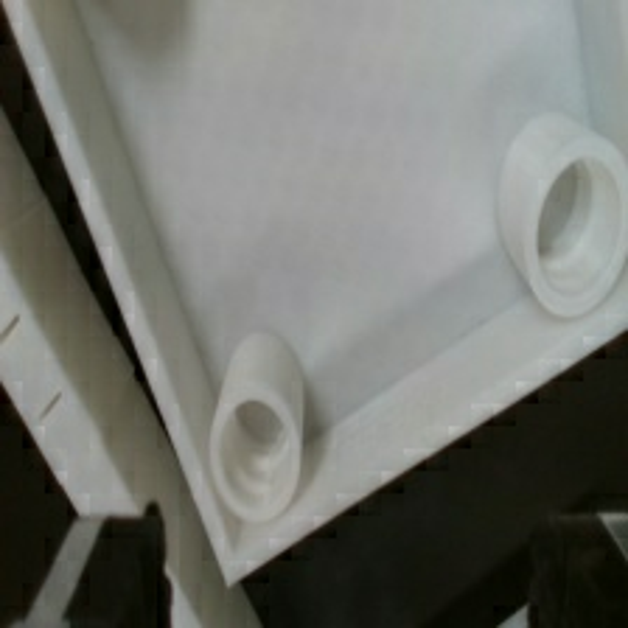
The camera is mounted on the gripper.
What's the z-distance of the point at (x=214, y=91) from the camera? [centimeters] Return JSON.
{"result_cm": 14.6}
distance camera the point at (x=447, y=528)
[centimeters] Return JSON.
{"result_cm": 19.2}
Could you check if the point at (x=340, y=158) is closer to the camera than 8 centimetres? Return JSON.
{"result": false}
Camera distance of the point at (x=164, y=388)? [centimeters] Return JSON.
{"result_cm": 14.1}
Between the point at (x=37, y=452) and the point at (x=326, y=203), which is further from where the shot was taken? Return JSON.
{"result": "point at (x=37, y=452)"}
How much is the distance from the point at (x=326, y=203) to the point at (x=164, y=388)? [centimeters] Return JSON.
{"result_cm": 6.4}
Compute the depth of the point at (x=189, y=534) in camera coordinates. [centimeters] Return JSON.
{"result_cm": 16.6}
